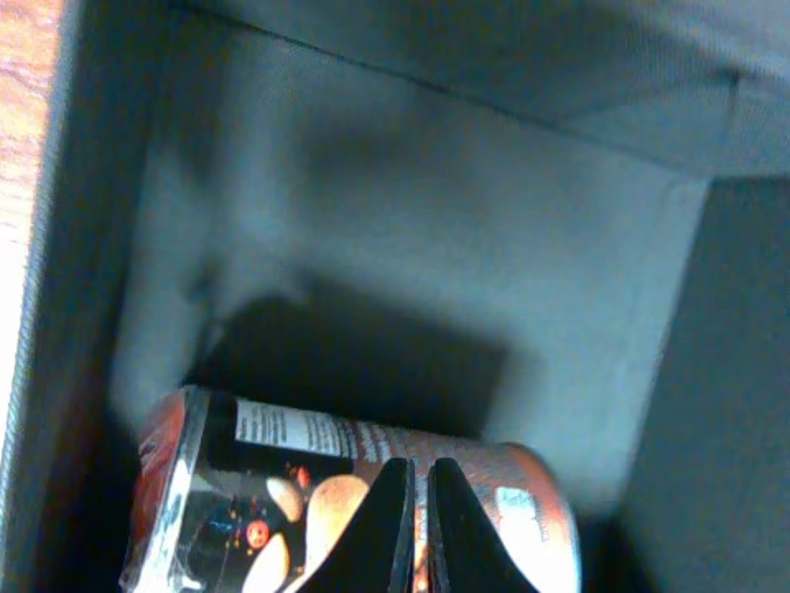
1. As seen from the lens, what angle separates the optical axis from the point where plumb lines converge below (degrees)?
Approx. 16 deg.
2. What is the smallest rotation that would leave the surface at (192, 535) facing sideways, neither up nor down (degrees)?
Approx. 75 deg.
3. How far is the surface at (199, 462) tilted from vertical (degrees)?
Approx. 43 deg.
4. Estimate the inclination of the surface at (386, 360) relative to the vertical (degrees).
Approx. 88 deg.
